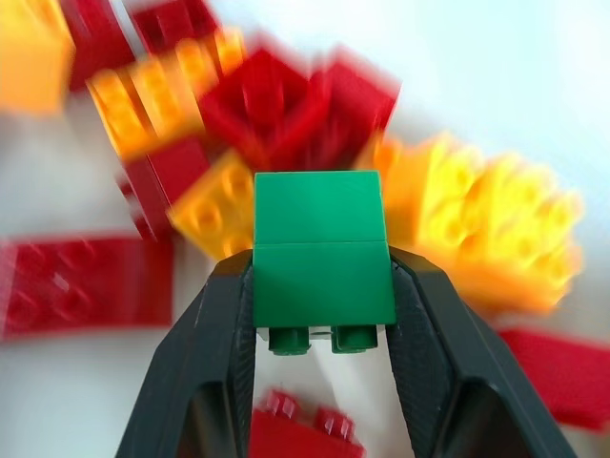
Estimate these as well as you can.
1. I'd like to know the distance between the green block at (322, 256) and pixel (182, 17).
12.4 cm
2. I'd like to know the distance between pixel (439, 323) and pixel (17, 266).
12.3 cm
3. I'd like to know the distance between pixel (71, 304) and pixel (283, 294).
7.1 cm
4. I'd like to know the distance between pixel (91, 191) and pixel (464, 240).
13.6 cm
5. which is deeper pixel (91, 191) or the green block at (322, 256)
Pixel (91, 191)
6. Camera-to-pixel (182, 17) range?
15.2 cm
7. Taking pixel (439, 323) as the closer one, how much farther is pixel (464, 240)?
4.5 cm
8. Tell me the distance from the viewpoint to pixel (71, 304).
11.3 cm
